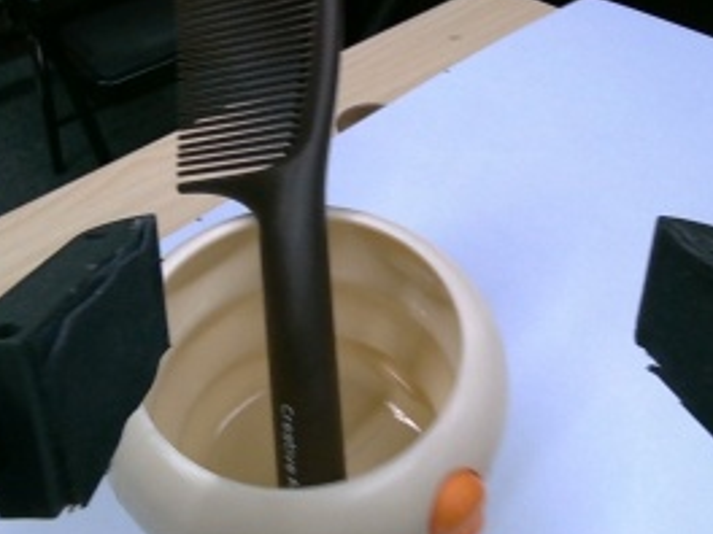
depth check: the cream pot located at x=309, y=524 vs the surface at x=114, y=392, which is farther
the cream pot located at x=309, y=524
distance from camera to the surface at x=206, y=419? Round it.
19 cm
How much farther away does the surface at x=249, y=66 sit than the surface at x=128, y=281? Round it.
5 cm
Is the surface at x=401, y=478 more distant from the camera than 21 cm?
no
